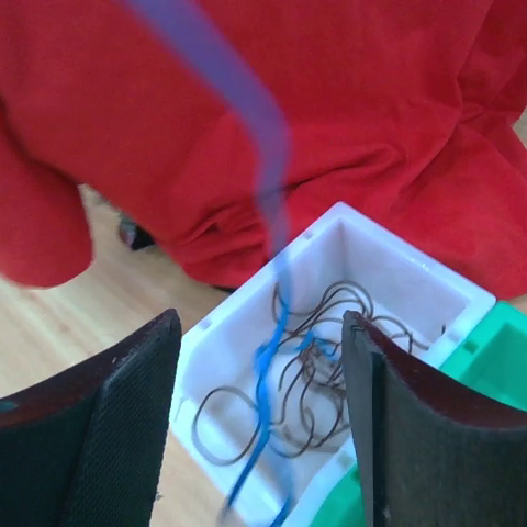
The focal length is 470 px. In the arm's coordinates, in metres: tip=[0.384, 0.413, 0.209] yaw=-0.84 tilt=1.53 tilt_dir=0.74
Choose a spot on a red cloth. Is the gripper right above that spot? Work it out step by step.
Red cloth: pixel (15, 99)
Spot straight below the gripper: (316, 472)
Offset right in the image ~ -0.116 m
Offset up in the image ~ 0.116 m
Image right, in the arm's axes = (cos(yaw), sin(yaw)) = (cos(-0.84), sin(-0.84)) = (0.667, -0.745)
Image up, in the arm's axes = (-sin(yaw), cos(yaw)) = (0.745, 0.667)
Move = offset right * image right + offset up * image up = -0.116 * (0.667, -0.745) + 0.116 * (0.745, 0.667) = (0.009, 0.164) m
Goal = tip + move = (0.384, 0.413) + (0.009, 0.164) = (0.393, 0.577) m
Length of the move = sqrt(0.009**2 + 0.164**2) = 0.164 m
Lined up (within 0.02 m)? 0.164 >= 0.02, so no
